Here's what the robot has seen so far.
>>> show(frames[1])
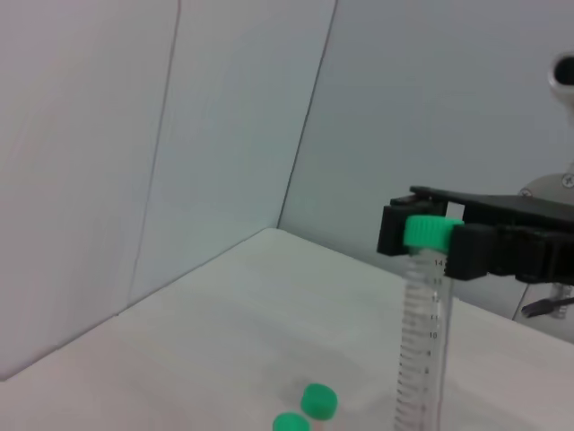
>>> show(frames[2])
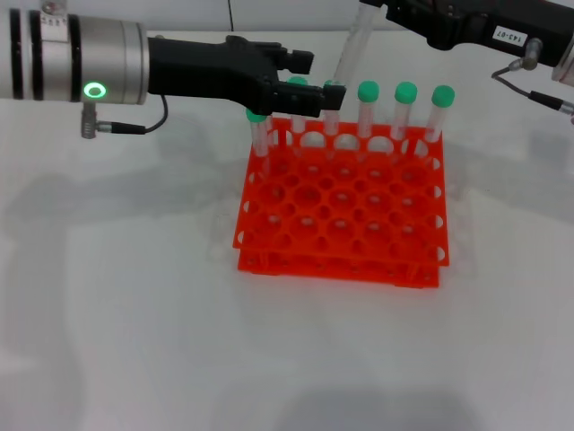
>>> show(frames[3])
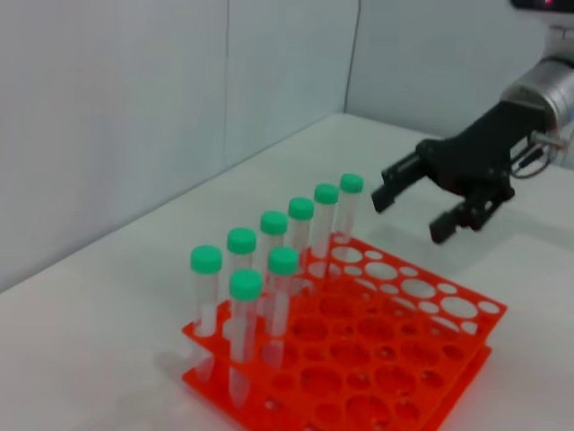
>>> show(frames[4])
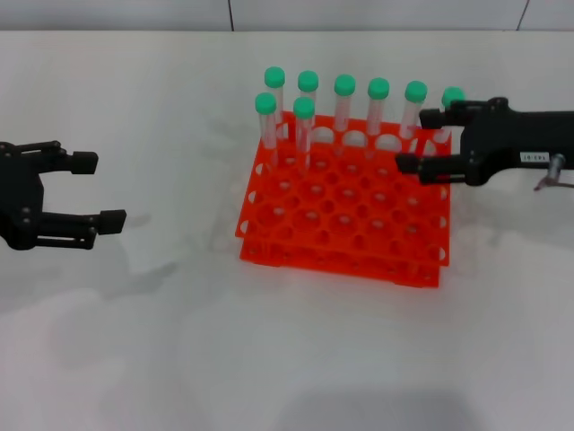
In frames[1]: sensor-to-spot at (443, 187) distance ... 0.795 m
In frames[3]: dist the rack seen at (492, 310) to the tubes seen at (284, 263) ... 0.213 m
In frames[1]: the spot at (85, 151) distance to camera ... 0.419 m
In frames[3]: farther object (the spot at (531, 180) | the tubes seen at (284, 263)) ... The spot at (531, 180)
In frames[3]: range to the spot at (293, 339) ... 0.395 m
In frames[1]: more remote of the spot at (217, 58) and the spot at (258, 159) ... The spot at (258, 159)
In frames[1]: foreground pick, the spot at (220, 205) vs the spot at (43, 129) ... The spot at (43, 129)
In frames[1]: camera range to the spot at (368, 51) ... 0.796 m
